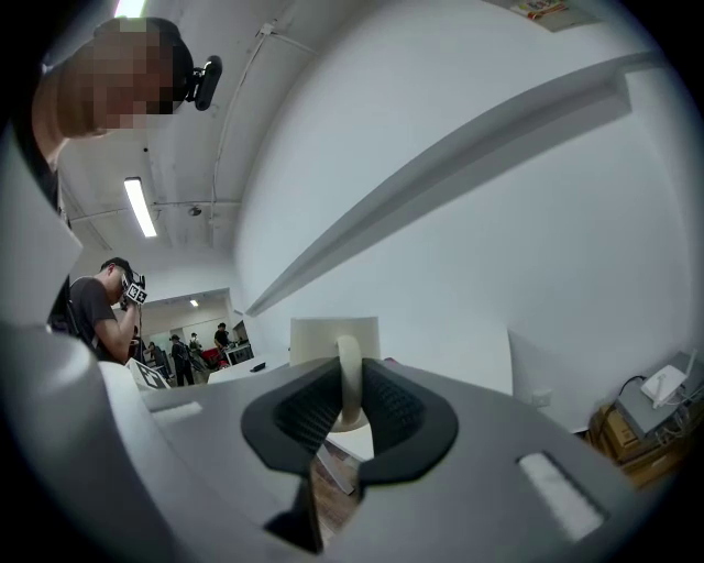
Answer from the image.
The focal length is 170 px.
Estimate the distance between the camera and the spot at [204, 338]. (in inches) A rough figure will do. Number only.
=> 148
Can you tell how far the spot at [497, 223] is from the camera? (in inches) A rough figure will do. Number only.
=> 18
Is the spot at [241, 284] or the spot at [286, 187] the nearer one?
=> spot at [286, 187]
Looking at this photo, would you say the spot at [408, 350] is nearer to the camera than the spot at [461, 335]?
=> no
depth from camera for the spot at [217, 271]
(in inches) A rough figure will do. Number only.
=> 115
